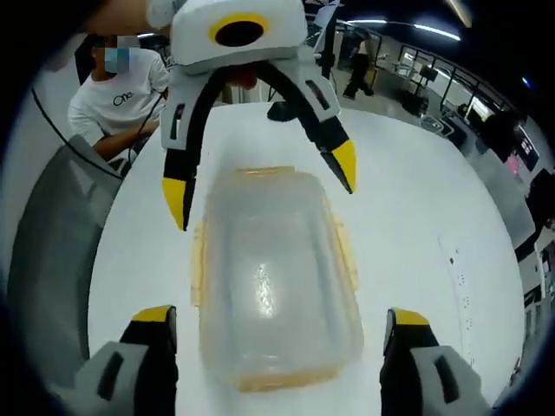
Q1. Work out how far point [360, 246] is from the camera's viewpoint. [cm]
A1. 22.0 centimeters

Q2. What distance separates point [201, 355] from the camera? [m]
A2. 0.139 meters

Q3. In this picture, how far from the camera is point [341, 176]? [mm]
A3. 151 millimeters

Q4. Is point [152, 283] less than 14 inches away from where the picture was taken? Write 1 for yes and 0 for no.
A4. 1

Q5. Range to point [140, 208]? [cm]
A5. 23.2 centimeters

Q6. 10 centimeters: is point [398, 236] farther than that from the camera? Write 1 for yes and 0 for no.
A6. 1

